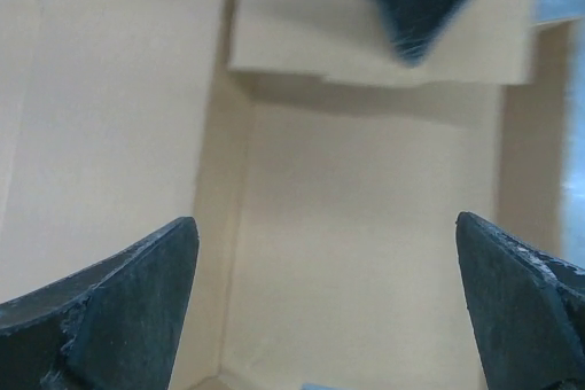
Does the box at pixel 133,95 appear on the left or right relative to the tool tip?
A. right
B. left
B
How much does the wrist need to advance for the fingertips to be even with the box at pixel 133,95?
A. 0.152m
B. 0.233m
A
